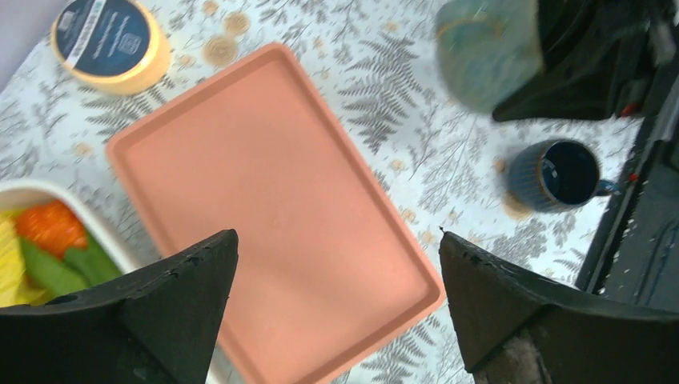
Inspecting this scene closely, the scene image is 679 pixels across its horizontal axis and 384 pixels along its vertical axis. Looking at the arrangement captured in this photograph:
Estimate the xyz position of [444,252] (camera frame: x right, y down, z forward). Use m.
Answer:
(0.042, 0.023, 0.141)

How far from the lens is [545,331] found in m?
0.072

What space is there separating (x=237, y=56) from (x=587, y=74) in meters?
0.357

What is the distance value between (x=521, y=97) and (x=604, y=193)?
22.8cm

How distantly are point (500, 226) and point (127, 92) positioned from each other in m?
0.469

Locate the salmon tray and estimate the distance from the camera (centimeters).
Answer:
[272, 200], 38.5 centimeters

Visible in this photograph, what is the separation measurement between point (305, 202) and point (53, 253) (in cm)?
24.0

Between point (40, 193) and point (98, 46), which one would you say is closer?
point (40, 193)

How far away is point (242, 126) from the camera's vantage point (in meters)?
0.390

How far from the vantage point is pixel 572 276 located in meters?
0.427

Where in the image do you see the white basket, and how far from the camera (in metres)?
[48,192], 0.303 metres

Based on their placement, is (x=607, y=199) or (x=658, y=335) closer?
(x=658, y=335)

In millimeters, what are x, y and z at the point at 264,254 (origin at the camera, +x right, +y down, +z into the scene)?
(-84, 64, 377)

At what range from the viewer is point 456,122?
1.421ft

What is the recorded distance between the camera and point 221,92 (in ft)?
1.285

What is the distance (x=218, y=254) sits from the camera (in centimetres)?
12.7

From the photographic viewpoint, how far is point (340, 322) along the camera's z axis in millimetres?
378

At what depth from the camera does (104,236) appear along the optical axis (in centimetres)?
30.1

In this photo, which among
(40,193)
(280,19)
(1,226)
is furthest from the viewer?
(280,19)
